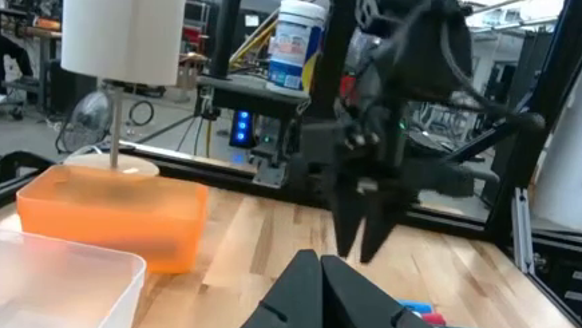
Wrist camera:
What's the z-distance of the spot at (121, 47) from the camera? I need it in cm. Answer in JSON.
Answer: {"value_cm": 53.4}
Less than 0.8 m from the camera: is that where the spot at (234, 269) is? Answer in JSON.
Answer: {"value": true}
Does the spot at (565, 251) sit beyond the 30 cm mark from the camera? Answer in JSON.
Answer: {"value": true}
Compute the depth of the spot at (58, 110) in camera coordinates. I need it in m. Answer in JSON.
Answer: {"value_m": 3.366}
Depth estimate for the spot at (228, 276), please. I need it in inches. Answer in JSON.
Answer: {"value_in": 17.8}
